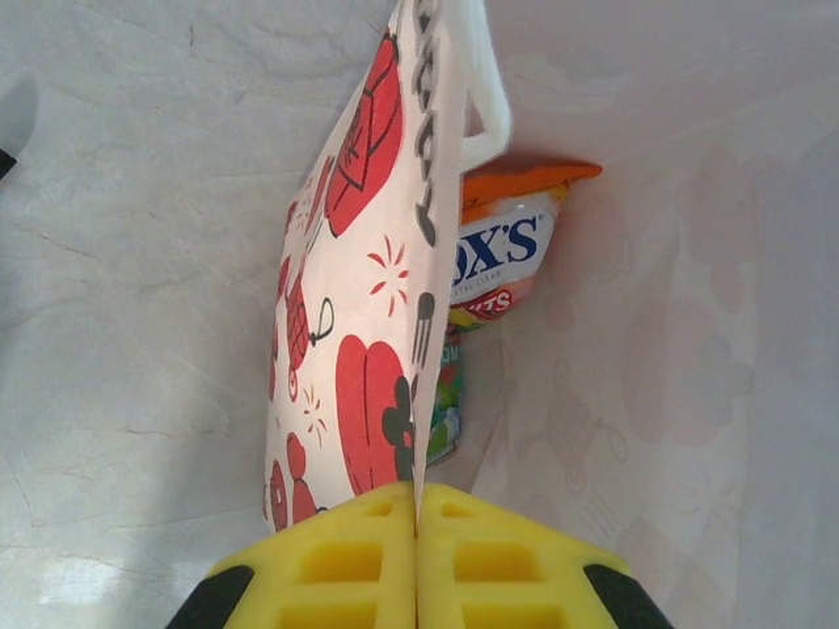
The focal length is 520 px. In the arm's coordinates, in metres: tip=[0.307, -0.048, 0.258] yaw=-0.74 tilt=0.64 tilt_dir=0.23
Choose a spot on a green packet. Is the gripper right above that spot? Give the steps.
Green packet: pixel (447, 426)
Going straight down, the gripper lands at: (371, 477)
Gap right in the picture: about 0.107 m
Gap up in the picture: about -0.020 m, after correcting for the viewing angle (in raw pixels, the point is above the landing spot)
Picture right, in the arm's axes = (cos(yaw), sin(yaw)) = (cos(-0.74), sin(-0.74)) = (0.738, -0.674)
Picture up, in the arm's axes = (-sin(yaw), cos(yaw)) = (0.674, 0.738)
Move = gap right * picture right + gap up * picture up = 0.107 * (0.738, -0.674) + (-0.020) * (0.674, 0.738) = (0.065, -0.087) m
New position = tip + move = (0.307, -0.048) + (0.065, -0.087) = (0.372, -0.135) m
Distance to move = sqrt(0.065^2 + (-0.087)^2) = 0.109 m
Lined up (within 0.02 m)? 0.109 >= 0.02, so no
